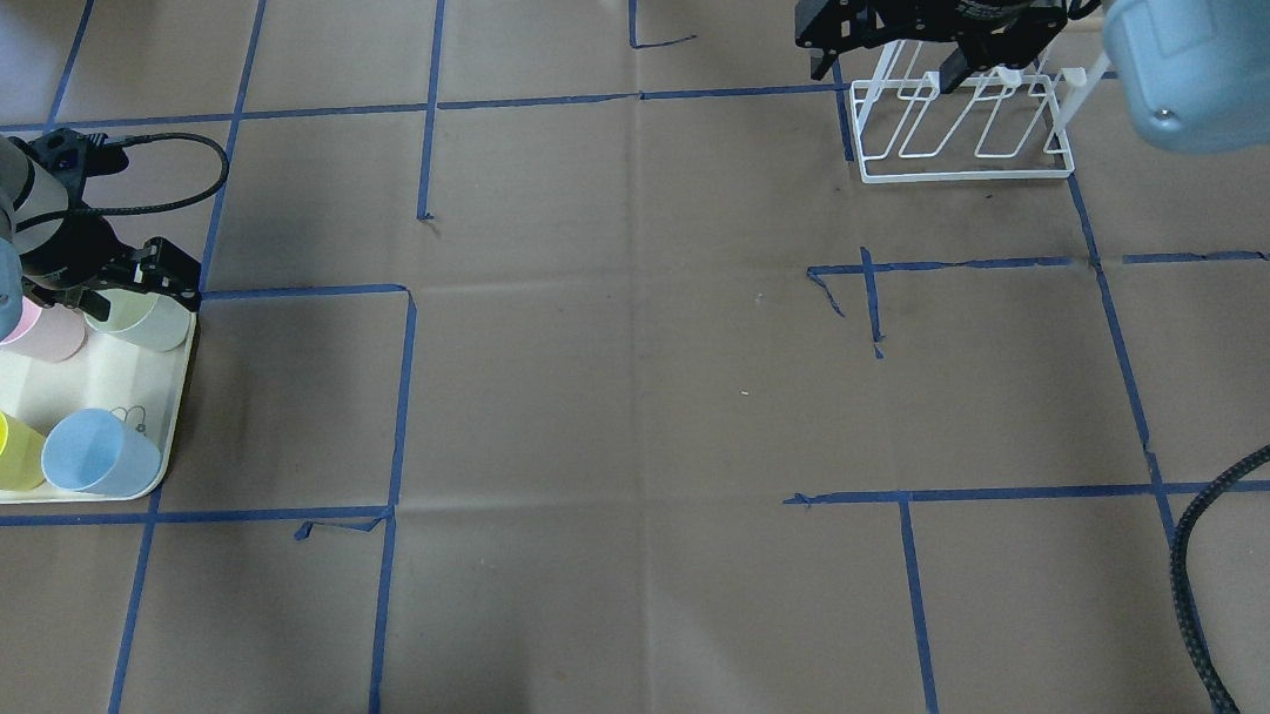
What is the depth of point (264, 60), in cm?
103.8
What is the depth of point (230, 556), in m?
0.79
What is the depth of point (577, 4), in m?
1.05
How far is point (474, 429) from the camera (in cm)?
82.8
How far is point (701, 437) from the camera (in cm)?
80.9
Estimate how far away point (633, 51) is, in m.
1.01
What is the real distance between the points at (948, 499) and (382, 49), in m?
0.83
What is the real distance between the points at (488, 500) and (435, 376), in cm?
14.3
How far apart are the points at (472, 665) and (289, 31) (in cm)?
79.5
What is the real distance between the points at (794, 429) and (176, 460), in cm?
61.9
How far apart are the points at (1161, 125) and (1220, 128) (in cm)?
1.8
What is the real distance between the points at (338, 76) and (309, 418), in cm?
44.2
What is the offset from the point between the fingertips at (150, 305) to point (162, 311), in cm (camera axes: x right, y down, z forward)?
-0.3, 0.6, 2.5
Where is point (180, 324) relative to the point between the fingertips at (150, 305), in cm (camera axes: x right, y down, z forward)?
0.0, 2.1, 5.4
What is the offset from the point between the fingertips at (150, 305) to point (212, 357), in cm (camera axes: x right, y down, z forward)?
2.6, 5.6, 6.8
